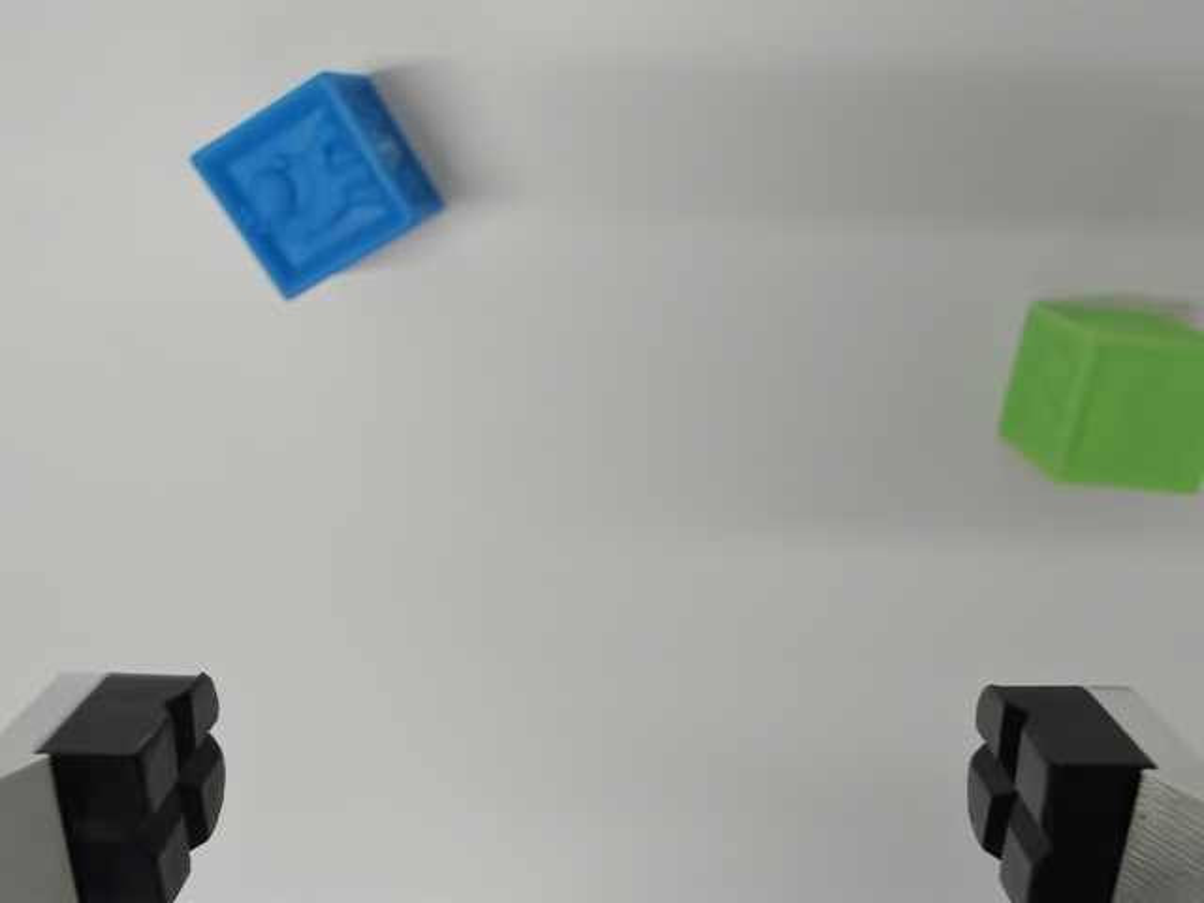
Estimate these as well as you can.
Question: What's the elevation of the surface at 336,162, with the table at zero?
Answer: 5.0 centimetres.

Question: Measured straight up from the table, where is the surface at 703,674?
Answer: 0.0 centimetres.

